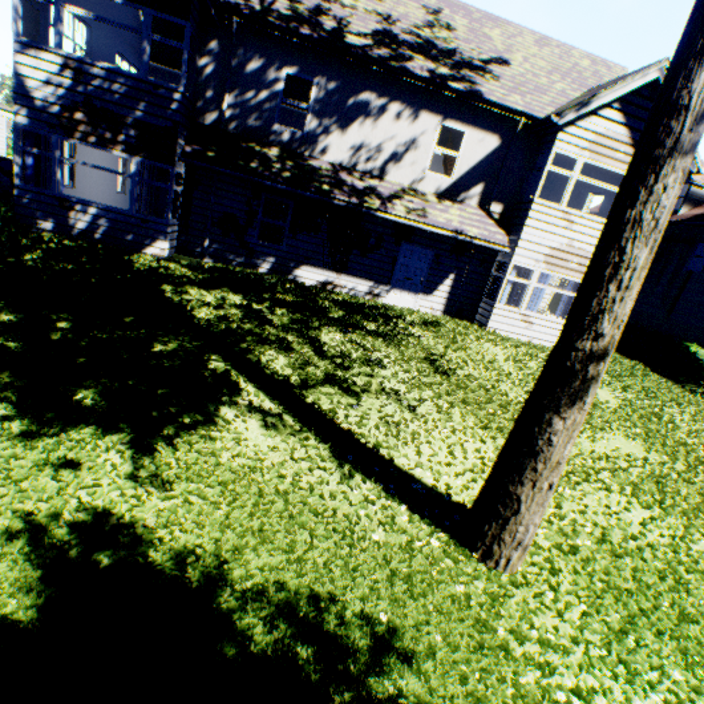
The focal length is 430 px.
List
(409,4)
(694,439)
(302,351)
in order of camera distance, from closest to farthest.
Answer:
(302,351)
(694,439)
(409,4)

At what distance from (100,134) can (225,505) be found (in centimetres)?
1192

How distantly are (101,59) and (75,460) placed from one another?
58.8 ft

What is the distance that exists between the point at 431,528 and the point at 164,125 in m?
12.6

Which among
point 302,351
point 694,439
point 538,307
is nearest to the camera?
point 302,351

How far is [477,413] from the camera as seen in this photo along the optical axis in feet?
28.7

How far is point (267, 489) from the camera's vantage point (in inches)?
207

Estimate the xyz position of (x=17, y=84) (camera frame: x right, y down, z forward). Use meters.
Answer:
(-8.73, -6.94, 11.61)

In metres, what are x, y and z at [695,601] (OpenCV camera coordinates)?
(4.63, 3.37, 5.51)

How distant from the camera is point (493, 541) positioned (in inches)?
198

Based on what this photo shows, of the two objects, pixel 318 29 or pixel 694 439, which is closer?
pixel 694 439

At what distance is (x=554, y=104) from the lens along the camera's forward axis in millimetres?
15030

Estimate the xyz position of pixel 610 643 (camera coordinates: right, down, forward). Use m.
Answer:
(2.86, 3.24, 4.50)

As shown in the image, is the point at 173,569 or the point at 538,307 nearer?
the point at 173,569

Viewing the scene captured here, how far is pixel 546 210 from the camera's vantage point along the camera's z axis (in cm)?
1420

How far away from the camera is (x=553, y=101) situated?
15.1 metres

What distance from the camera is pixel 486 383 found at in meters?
10.6

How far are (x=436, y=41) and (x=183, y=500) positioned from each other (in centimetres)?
1656

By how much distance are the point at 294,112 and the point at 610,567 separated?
77.1ft

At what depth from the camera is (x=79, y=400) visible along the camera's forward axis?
225 inches

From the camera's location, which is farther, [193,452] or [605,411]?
[605,411]

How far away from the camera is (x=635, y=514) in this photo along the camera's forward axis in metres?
7.02

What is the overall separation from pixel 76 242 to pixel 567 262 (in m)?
15.2
